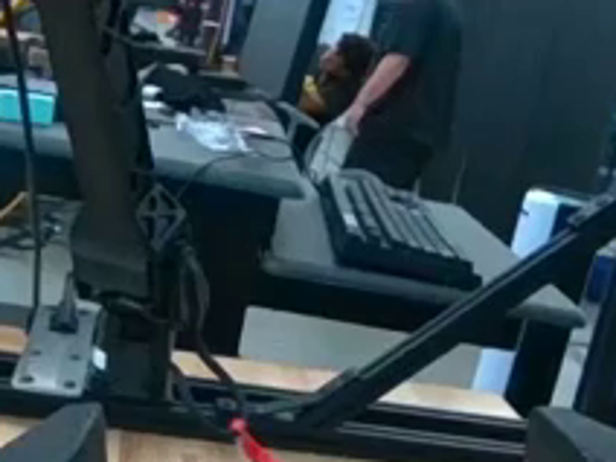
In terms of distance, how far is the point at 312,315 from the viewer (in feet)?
3.298

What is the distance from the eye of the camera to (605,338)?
71.0 centimetres

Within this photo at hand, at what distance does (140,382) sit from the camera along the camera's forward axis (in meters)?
0.670

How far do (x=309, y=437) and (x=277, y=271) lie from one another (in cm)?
31.8

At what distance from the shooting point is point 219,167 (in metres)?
0.957

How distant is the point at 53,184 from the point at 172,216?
1.241 ft

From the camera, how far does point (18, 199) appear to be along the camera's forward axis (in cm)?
104.3

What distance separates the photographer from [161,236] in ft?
2.054

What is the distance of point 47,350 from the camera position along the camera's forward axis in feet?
2.307

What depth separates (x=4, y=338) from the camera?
75.2 cm

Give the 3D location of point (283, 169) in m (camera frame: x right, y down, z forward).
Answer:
(-0.030, -0.065, 1.031)

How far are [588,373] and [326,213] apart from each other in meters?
0.511

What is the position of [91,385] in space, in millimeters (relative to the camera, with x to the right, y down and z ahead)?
(-159, 112, 670)

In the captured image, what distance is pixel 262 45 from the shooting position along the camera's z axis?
1.019 metres

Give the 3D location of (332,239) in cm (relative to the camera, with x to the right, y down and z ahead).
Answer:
(2.5, 1.1, 108.3)

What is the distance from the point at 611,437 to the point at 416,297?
2.894 feet

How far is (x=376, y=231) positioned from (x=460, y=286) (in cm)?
11.2
